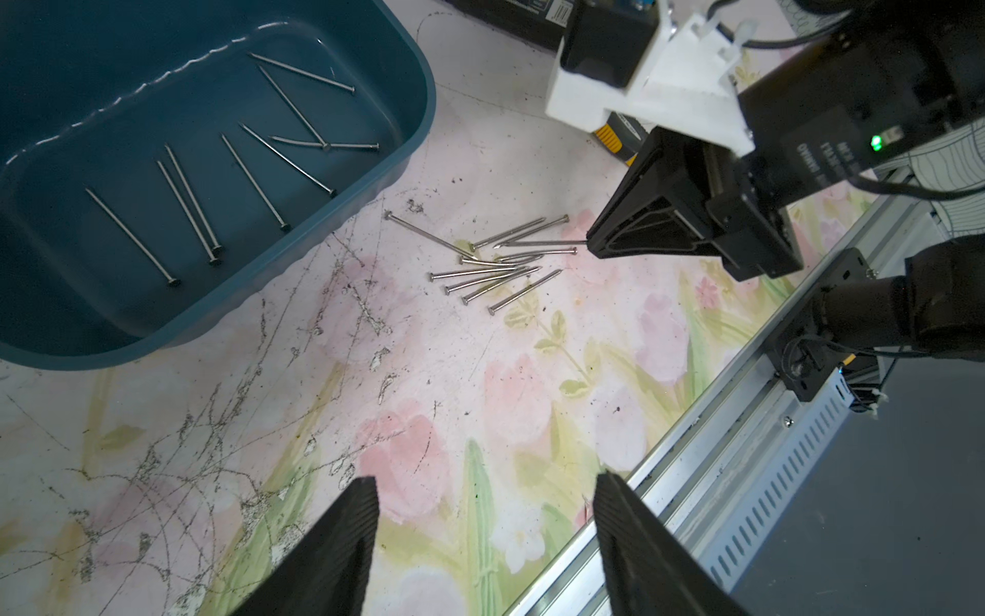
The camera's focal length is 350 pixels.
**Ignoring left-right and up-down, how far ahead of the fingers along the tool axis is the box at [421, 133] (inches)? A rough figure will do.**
6

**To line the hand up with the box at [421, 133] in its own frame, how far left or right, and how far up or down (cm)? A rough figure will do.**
4 left and 8 up

